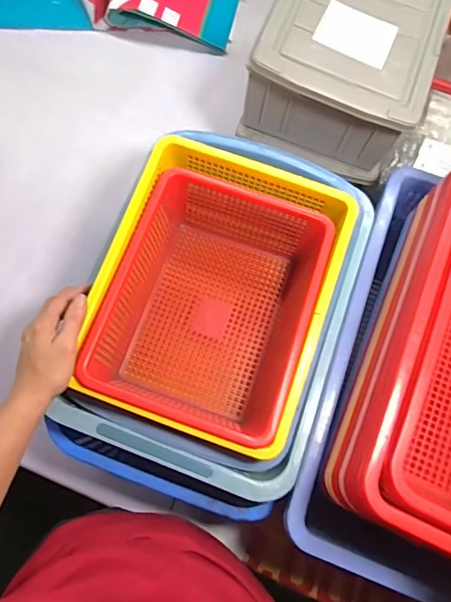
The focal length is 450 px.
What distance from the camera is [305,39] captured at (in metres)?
0.56

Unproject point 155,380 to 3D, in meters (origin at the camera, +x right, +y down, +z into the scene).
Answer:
(-0.085, 0.095, 0.539)

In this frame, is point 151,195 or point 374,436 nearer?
point 374,436

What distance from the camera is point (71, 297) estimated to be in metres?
0.47

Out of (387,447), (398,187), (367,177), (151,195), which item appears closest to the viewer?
(387,447)

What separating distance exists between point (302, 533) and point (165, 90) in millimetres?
731

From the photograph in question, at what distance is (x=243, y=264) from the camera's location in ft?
1.93

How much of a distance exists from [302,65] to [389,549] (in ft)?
1.84

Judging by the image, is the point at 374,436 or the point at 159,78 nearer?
the point at 374,436

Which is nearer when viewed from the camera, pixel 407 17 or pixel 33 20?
pixel 407 17

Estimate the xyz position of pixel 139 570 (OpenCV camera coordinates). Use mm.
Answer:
(-67, 207, 342)

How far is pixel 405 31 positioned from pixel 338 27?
0.292ft

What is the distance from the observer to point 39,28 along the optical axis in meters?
0.85

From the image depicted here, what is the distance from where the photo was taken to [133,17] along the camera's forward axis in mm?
823

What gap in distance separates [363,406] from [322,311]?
10.6 cm

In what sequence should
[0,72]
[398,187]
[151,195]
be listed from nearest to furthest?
[151,195] → [398,187] → [0,72]

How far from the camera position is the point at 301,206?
0.54 metres

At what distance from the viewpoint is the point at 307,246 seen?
21.07 inches

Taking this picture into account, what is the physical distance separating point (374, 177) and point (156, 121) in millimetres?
386

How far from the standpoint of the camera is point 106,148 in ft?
2.49

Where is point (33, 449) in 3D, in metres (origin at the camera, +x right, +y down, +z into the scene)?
(-0.237, 0.182, 0.544)

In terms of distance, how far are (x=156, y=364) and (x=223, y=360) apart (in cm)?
8.2

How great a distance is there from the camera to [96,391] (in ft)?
1.48
